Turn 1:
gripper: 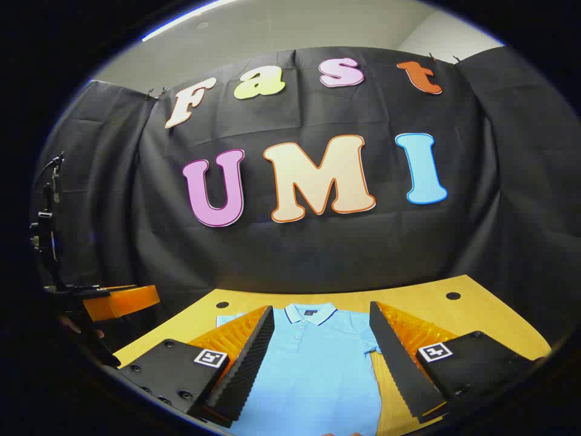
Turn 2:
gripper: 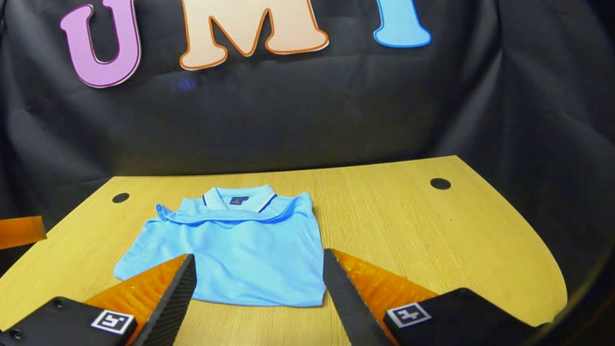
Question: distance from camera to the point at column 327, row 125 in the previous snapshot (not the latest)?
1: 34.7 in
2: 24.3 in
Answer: 2

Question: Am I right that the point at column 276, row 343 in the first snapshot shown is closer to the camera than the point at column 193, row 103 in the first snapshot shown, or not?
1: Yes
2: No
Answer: 1

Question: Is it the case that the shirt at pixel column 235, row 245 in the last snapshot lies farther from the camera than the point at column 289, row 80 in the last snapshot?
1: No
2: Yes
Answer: 1

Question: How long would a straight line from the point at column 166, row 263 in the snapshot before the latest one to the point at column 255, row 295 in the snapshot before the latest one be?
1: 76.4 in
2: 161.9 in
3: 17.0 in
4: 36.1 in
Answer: 3

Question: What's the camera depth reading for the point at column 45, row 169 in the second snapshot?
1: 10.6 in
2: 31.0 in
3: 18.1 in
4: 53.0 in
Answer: 3

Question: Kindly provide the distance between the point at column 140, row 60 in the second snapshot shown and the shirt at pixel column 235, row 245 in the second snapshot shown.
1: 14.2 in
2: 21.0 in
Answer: 2

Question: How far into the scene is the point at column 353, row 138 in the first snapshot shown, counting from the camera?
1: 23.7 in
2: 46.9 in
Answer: 1

